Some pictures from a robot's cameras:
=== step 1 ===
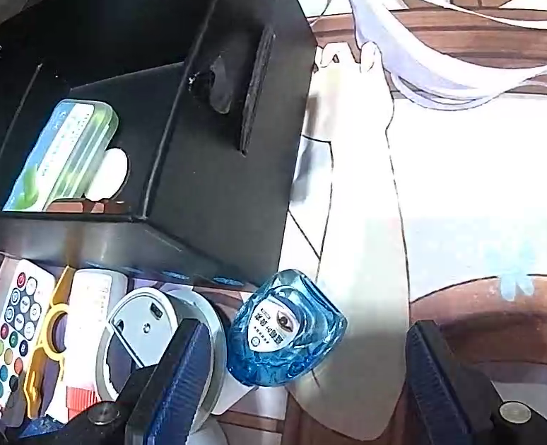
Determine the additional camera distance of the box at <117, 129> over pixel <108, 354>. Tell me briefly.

The box at <117, 129> sits 6.7 cm further back.

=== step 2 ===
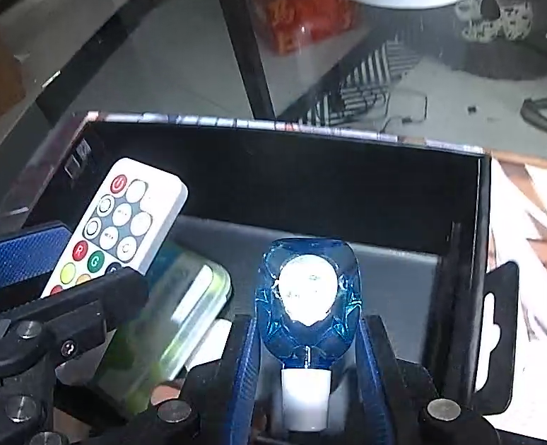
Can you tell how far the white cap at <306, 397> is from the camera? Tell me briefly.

Approximately 11.7 cm.

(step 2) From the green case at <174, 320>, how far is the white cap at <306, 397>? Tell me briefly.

Around 8.0 cm.

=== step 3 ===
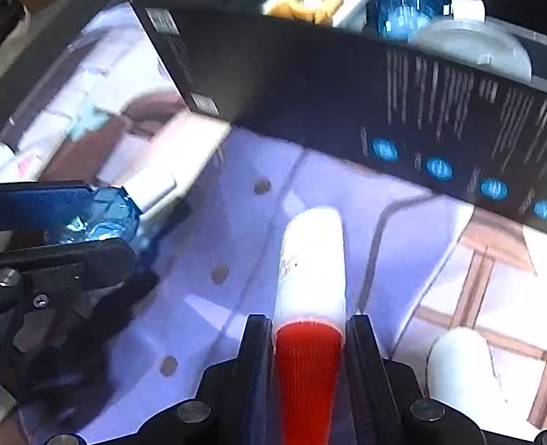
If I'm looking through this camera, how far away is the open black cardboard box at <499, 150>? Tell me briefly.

12.1 cm or so.

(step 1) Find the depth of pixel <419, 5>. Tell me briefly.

It's 17.5 cm away.

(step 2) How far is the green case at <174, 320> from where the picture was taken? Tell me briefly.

Around 17.8 cm.

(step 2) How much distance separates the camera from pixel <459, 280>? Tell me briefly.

That's 13.6 cm.

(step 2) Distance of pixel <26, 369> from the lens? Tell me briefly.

8.8 cm, roughly.

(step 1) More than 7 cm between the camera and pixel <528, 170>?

Yes.

